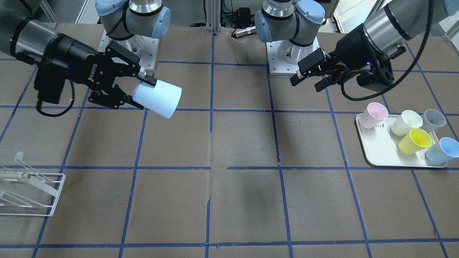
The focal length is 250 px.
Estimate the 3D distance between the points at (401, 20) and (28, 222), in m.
1.043
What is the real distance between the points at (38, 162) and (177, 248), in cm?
55.3
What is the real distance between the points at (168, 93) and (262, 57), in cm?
71.3
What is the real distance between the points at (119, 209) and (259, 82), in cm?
70.4
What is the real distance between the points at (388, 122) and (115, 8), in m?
1.101
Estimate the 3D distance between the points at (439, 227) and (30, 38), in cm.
115.7
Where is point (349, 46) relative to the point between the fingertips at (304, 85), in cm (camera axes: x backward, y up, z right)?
12.6, 5.1, 4.8
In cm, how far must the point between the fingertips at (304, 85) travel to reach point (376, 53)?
17.4
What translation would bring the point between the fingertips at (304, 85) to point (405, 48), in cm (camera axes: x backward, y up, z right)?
17.0, 3.1, 12.3
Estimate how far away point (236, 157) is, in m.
0.873
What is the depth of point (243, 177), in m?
0.839
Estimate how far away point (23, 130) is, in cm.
88.8
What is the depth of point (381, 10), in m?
0.432
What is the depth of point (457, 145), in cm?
85.9
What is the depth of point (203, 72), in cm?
105.5
